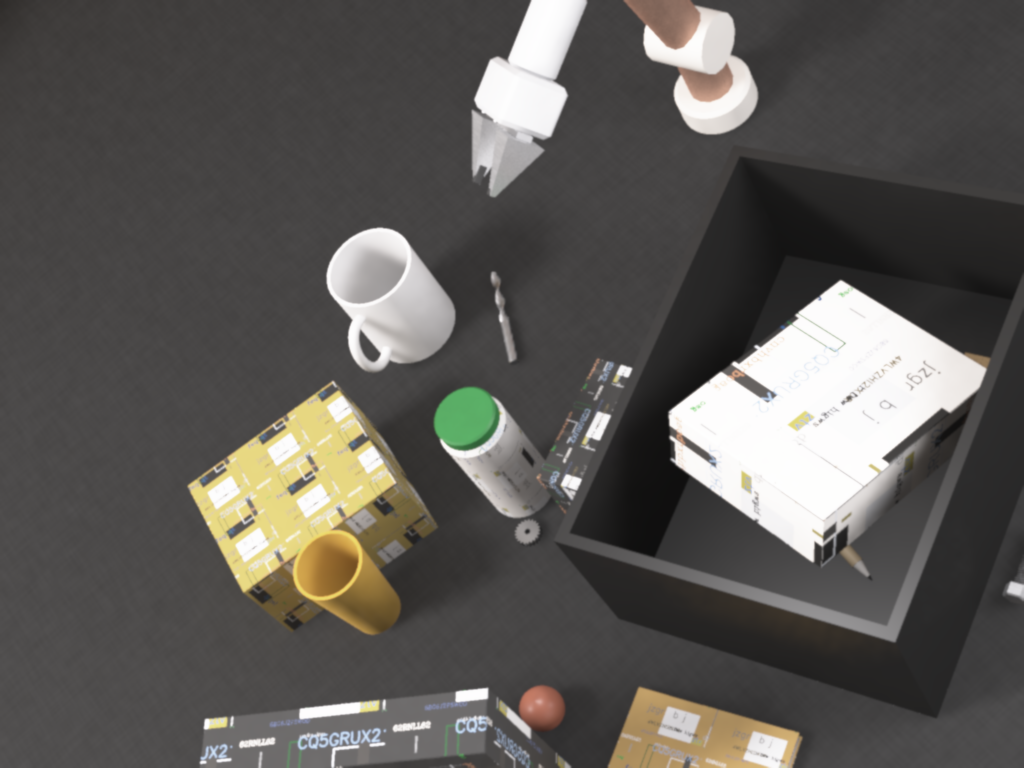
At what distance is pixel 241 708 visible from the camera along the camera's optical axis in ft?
6.07

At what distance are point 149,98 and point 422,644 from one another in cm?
83.2

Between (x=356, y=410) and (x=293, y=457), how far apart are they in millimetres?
82

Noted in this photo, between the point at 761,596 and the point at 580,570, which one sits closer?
the point at 761,596

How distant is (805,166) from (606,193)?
1.070ft

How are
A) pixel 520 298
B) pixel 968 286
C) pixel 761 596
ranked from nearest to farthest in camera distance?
pixel 761 596, pixel 968 286, pixel 520 298

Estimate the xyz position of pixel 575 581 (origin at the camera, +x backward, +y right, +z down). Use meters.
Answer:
(-1.786, 0.058, 0.180)

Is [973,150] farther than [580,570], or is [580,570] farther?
[973,150]

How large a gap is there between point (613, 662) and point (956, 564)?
0.33m

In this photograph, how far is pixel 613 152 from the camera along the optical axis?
201.1 cm

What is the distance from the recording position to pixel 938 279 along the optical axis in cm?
178.3

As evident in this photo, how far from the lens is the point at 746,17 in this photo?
2033 millimetres

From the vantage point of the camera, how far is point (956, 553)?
1.55 m

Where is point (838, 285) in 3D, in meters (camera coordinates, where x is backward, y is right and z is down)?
(-1.698, 0.283, -0.085)

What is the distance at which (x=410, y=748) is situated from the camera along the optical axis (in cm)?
154.1

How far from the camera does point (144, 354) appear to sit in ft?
6.93

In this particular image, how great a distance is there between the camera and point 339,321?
6.679 ft
